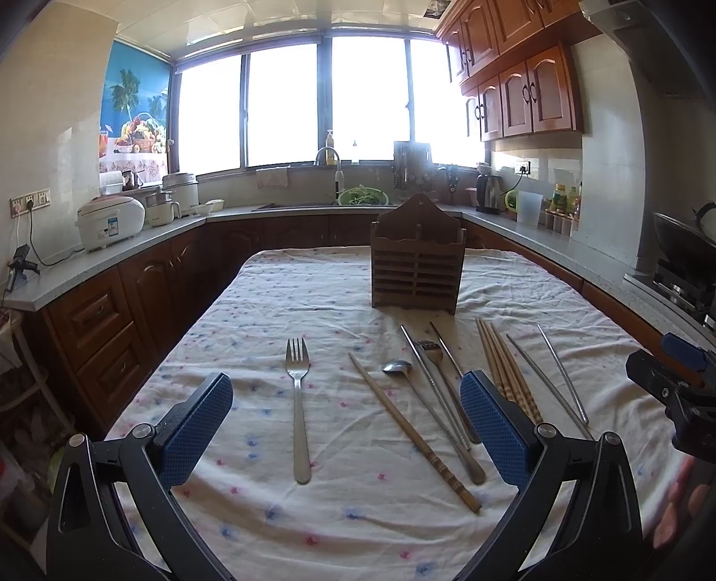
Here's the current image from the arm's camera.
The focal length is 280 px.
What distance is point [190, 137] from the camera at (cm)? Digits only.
183.3
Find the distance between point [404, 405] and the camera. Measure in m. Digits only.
0.255
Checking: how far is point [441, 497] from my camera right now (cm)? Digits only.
15.7
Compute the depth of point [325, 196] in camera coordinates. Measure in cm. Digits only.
184.5
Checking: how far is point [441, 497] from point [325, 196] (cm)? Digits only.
189.2
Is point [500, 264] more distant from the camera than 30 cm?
yep
